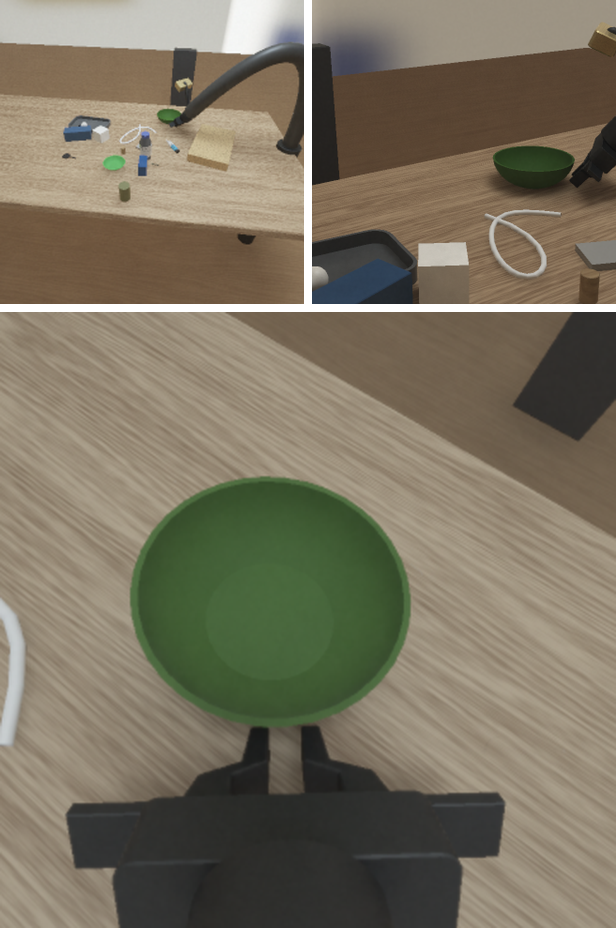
camera range to the bowl at <271, 602> = 21.8 cm
the spot at <193, 432> minus the spot at <303, 510> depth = 4.6 cm
camera-to-spot at <447, 395> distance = 128.9 cm
depth reading for the spot at <76, 335> = 28.6 cm
depth reading for the spot at <404, 316> = 142.2 cm
the spot at <190, 530> z distance from camera = 20.3 cm
depth reading for the spot at <21, 665> = 18.9 cm
